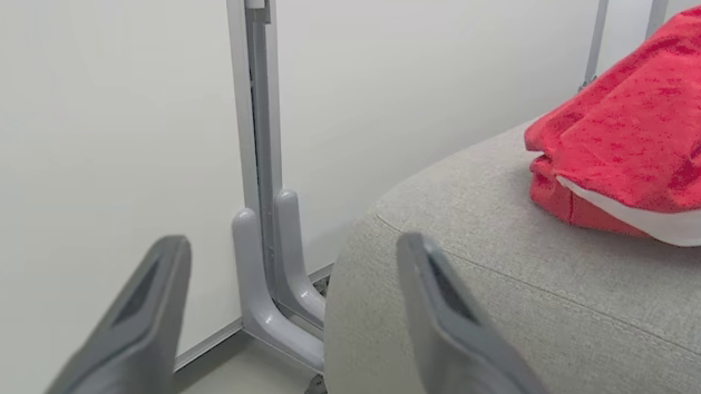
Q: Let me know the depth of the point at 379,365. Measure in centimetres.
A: 48.0 centimetres
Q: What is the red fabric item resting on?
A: It is resting on a rounded, grey upholstered surface that looks like a piece of soft seating.
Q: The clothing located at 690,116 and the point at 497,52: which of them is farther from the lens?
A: the point at 497,52
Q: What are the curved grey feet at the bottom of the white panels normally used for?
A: They normally support the panels and keep them standing upright.
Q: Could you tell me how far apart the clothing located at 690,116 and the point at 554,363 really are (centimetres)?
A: 17.5 centimetres
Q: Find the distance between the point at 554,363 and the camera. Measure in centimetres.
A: 36.3 centimetres
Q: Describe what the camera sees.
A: A grey upholstered piece with a curved edge and a seam fills the lower right, with a bunched red and white cloth item on top of it. Behind it are white panels in grey metal frames with curved grey feet on the floor. Two grey gripper fingers reach in from the bottom of the view.
